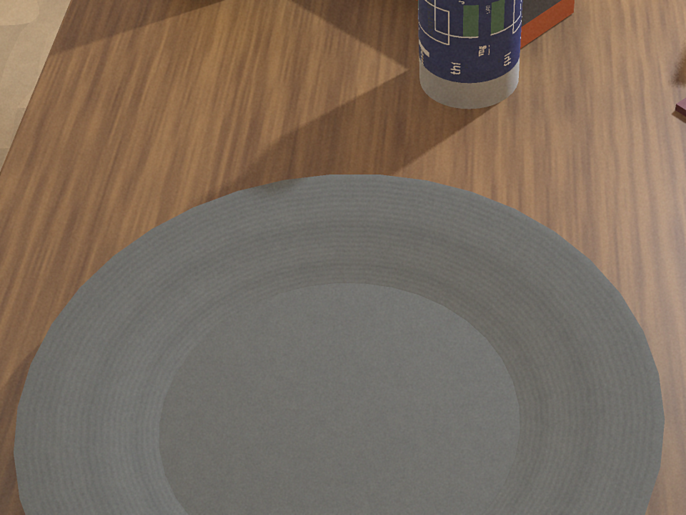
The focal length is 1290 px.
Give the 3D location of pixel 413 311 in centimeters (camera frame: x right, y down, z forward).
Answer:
(2.7, 2.1, 50.1)

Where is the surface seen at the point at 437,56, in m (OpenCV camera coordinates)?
(0.042, -0.090, 0.576)

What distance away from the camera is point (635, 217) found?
53.6cm

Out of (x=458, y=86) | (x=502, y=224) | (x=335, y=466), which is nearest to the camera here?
(x=335, y=466)

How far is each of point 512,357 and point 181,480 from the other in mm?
130

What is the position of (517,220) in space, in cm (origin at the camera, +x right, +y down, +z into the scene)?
(6.9, -1.5, 51.3)

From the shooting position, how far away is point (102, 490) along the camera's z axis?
44.3 centimetres

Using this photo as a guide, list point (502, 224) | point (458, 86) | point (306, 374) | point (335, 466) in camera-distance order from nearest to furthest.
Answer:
point (335, 466) < point (306, 374) < point (502, 224) < point (458, 86)

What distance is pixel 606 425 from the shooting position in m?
0.447

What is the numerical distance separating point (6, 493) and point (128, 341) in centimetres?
7.2

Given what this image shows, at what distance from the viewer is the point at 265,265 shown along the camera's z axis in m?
0.517

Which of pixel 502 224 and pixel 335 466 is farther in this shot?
pixel 502 224

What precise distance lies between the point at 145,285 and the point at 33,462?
0.090 metres

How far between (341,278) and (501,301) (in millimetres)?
65

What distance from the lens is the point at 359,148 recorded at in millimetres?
576

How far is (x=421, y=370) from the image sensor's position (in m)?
0.481

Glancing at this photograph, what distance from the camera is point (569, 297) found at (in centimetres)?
48.7

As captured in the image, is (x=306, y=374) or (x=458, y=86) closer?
(x=306, y=374)

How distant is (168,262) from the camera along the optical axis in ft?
1.684

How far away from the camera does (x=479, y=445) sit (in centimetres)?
45.6

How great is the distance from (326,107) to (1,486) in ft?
0.768

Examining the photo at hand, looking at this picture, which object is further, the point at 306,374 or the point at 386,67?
the point at 386,67

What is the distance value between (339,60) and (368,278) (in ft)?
0.493
